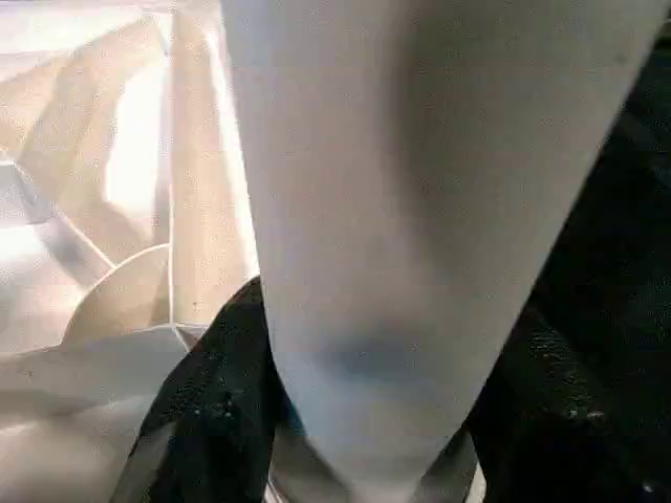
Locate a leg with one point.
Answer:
(398,210)

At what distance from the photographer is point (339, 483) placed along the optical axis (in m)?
0.085

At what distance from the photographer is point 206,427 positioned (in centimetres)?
6.1
